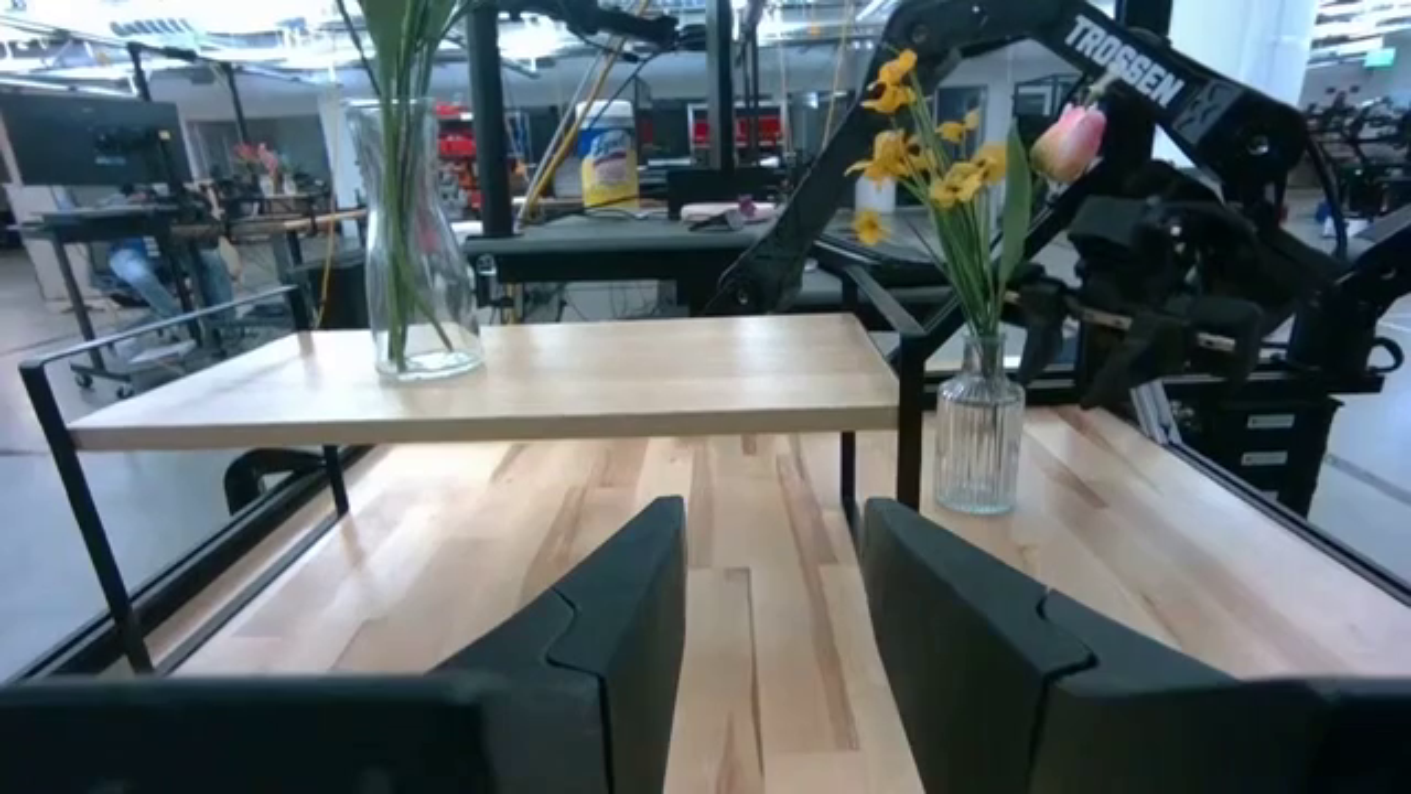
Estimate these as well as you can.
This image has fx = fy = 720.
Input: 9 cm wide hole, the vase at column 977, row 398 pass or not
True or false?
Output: true
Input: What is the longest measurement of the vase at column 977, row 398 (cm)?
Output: 13.1 cm
